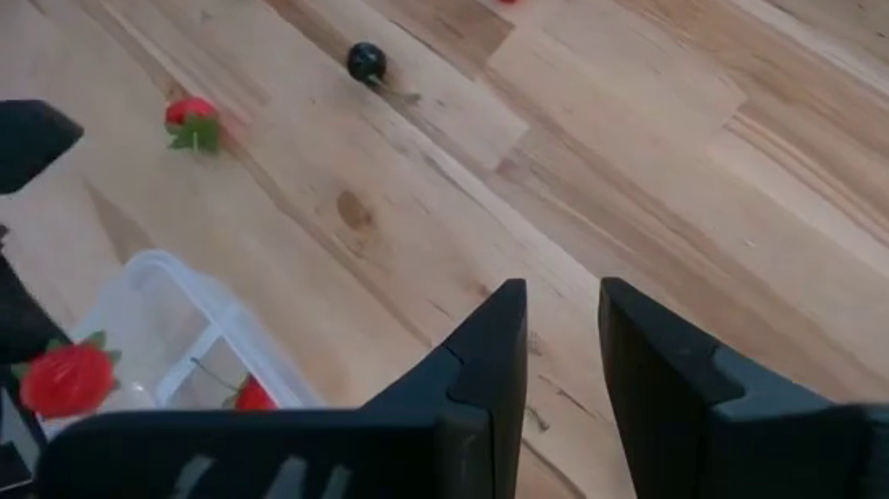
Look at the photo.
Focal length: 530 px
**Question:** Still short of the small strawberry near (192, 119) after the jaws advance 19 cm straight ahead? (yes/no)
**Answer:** yes

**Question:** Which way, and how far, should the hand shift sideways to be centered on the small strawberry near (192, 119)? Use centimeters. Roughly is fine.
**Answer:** left 23

